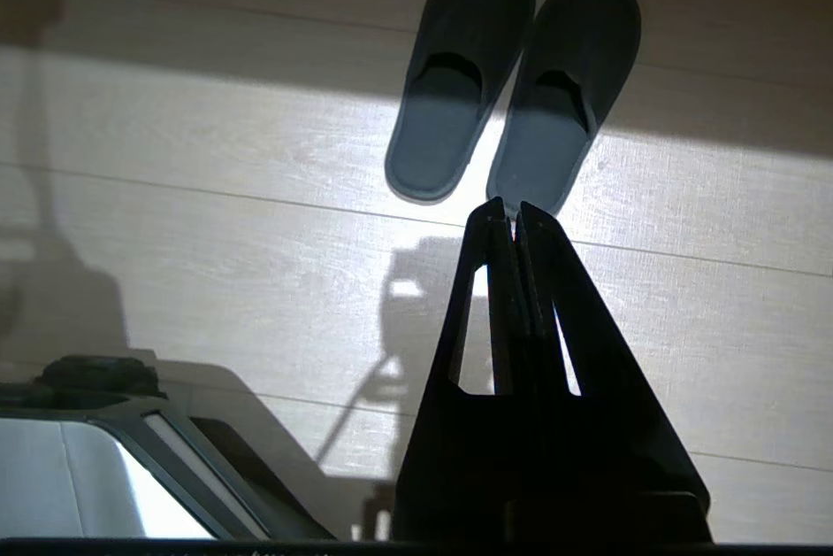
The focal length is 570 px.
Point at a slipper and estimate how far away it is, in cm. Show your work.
Pixel: (475, 26)
Edge pixels: (411, 60), (502, 86)
Size in the image = sqrt((502 - 411)^2 + (86 - 60)^2) = 95 px
Real size ≈ 9.6 cm
Distance = focal length * real size / size in the image = 570 * 9.6 / 95 = 57.6 cm
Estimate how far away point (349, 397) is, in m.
0.575
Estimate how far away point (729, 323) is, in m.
0.583
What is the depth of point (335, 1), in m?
0.603
